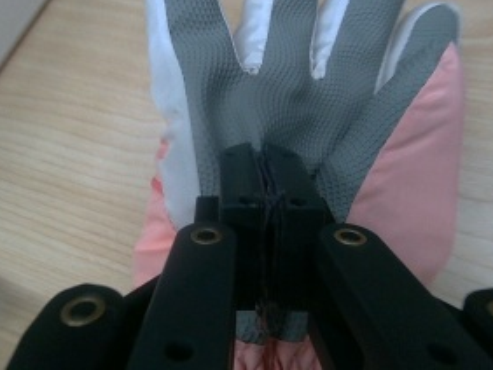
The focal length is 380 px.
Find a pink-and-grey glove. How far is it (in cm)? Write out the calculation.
Pixel: (331, 84)
Edges: (165, 116), (462, 116)
Apparent size = 462 - 165 = 297 px
Actual size ≈ 11.3 cm
Depth = focal length × actual size / apparent size = 380 × 11.3 / 297 = 14.5 cm
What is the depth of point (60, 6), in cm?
26.5
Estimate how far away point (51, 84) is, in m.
0.23
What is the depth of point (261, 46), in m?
0.13
